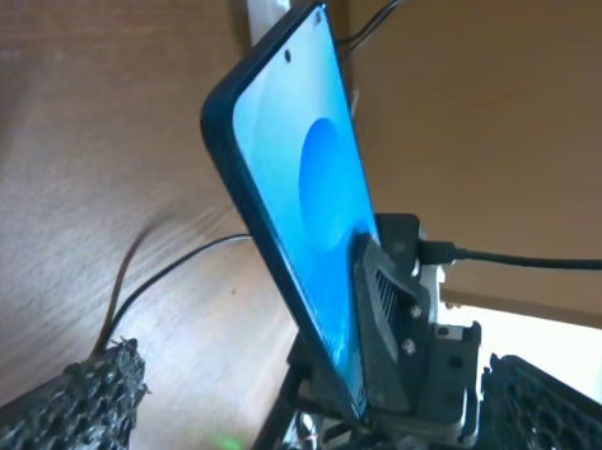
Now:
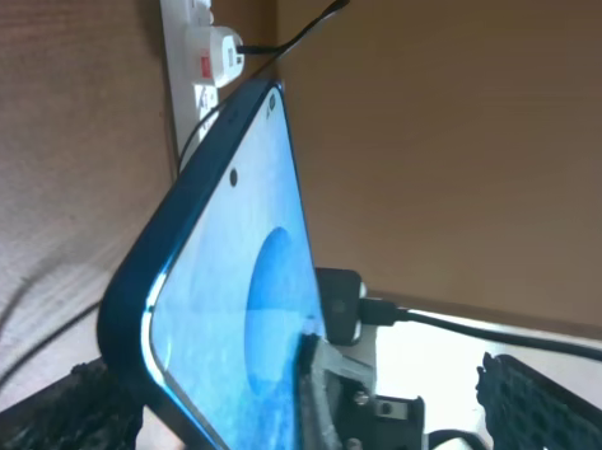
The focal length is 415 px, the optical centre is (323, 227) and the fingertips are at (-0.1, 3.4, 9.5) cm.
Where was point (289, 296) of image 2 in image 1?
[341, 189]
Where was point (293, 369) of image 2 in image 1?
[348, 253]
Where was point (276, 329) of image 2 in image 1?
[329, 206]
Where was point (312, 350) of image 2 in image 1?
[364, 243]
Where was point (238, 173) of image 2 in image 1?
[291, 55]
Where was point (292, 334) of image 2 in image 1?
[345, 225]
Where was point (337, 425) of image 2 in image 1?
[392, 327]
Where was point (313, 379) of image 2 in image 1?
[365, 268]
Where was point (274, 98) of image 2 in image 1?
[319, 15]
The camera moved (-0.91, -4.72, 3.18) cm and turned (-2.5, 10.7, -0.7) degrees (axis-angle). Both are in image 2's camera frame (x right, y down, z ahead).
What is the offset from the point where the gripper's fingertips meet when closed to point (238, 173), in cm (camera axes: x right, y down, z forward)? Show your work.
In image 1: (291, 55)
Lens distortion: small
With the camera's turn undone = (291, 55) rotated by (2.5, -10.7, 0.7) degrees = (212, 26)
Parallax in y = 26 − 173 = -147 px
Pixels from centre = 26 − 227 = -201 px
Depth = (focal length × move down − pixels from centre × move ahead) ÷ parallax = (415 × (-4.72) − (-201) × 3.18) ÷ (-147) = (-1958.8 − (-639.18)) ÷ (-147) = -1319.62 ÷ (-147) = 9.0 cm
Right of the camera = (x − centre x) × depth ÷ focal length = (238 − 323) × 9.0 ÷ 415 = -1.8 cm
Down from the camera = (y − centre y) × depth ÷ focal length = (173 − 227) × 9.0 ÷ 415 = -1.2 cm
Offset = (right, down, depth) − fingertips = (-1.8, -1.2, 9.0) − (-0.1, 3.4, 9.5) = (-1.7, -4.6, -0.5) cm
Is that point where the fingertips would close? no
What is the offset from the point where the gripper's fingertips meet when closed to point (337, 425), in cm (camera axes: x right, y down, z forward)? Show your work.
In image 1: (392, 327)
Lens distortion: small
With the camera's turn undone = (392, 327) rotated by (2.5, -10.7, 0.7) degrees = (312, 307)
Parallax in y = 307 − 425 = -118 px
Pixels from centre = 307 − 227 = 80 px
Depth = (focal length × move down − pixels from centre × move ahead) ÷ parallax = (415 × (-4.72) − 80 × 3.18) ÷ (-118) = (-1958.8 − 254.4) ÷ (-118) = -2213.2 ÷ (-118) = 18.8 cm
Right of the camera = (x − centre x) × depth ÷ focal length = (337 − 323) × 18.8 ÷ 415 = 0.6 cm
Down from the camera = (y − centre y) × depth ÷ focal length = (425 − 227) × 18.8 ÷ 415 = 9.0 cm
Offset = (right, down, depth) − fingertips = (0.6, 9.0, 18.8) − (-0.1, 3.4, 9.5) = (0.7, 5.6, 9.3) cm
Is that point where the fingertips would close? no
